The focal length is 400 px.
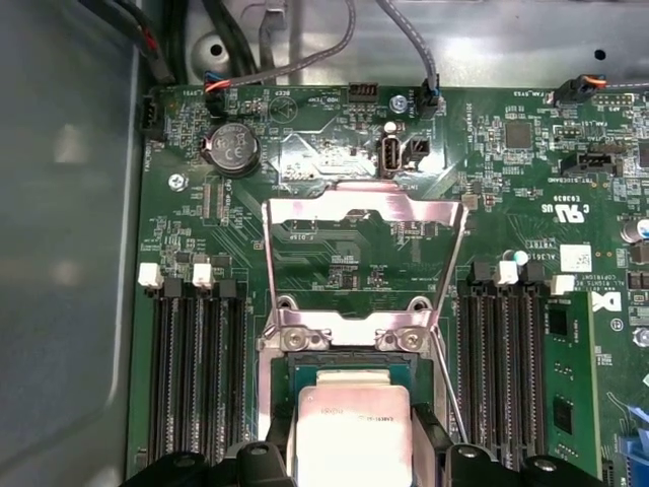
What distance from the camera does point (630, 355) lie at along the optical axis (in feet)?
0.54

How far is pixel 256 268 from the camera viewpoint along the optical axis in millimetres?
167

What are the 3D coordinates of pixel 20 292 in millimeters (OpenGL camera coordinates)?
(-82, -12, -108)

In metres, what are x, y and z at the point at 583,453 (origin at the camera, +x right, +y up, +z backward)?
(0.088, -0.069, -0.135)

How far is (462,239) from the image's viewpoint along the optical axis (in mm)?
168

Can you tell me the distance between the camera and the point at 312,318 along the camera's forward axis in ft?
0.52

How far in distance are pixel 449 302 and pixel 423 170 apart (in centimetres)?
5.7

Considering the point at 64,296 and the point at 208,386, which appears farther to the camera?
the point at 208,386

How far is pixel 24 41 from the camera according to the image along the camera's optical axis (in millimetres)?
108

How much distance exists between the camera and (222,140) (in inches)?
6.55

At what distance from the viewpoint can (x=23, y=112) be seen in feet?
0.35

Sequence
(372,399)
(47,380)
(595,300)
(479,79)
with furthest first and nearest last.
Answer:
(479,79)
(595,300)
(372,399)
(47,380)

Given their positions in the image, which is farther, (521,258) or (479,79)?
(479,79)

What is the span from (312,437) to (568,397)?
93 mm

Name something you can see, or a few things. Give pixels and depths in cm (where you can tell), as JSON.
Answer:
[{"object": "cpu cover", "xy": [295, 213]}, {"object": "green motherboard", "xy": [507, 183], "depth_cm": 17.1}]

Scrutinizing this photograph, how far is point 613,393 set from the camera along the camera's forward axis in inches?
6.40

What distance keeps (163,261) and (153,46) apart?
0.09 m

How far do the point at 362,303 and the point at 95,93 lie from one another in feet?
0.42
